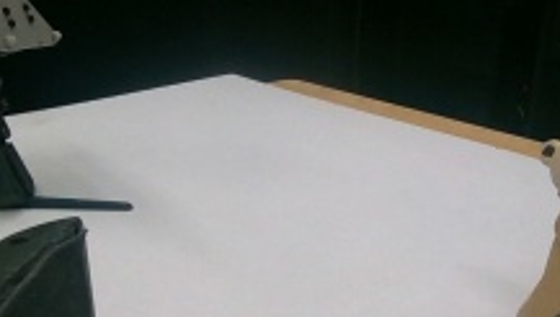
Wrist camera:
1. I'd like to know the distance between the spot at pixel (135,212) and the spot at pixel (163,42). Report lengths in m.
approximately 1.040 m
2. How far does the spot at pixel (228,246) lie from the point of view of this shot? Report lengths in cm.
approximately 33.4 cm
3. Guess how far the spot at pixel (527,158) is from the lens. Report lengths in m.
approximately 0.462 m
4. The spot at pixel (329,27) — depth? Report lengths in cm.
approximately 162.0 cm
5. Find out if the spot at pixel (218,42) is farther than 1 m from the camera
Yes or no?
yes
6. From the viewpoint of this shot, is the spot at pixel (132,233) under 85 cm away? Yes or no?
yes
